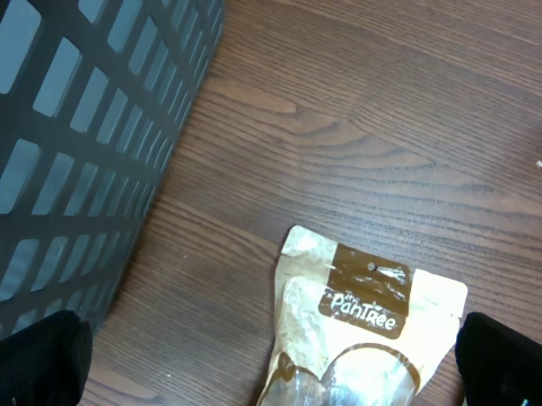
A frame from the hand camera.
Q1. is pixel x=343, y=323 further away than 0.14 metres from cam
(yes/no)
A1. Yes

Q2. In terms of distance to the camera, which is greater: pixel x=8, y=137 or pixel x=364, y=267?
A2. I think pixel x=364, y=267.

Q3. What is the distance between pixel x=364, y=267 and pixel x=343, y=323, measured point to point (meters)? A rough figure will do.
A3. roughly 0.05 metres

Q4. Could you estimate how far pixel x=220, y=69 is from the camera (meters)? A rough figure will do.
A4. About 0.34 metres from the camera.

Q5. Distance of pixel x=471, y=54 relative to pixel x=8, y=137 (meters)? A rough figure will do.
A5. They're about 0.36 metres apart.

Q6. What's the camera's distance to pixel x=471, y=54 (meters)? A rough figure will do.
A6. It's roughly 0.34 metres from the lens.

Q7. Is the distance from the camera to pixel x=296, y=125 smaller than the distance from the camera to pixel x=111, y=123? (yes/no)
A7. No

